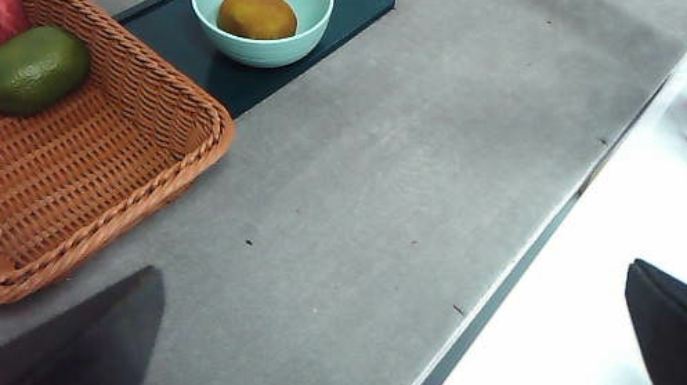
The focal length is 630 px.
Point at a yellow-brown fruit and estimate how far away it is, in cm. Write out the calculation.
Pixel: (256, 13)
Edges: (219, 13), (293, 13)
Span in the image = 293 − 219 = 74 px
Actual span ≈ 6.5 cm
Distance from the camera = focal length × actual span ÷ span in the image = 630 × 6.5 ÷ 74 = 55.3 cm
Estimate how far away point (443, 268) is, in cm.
46.3
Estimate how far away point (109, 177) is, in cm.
46.8
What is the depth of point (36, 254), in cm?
42.3
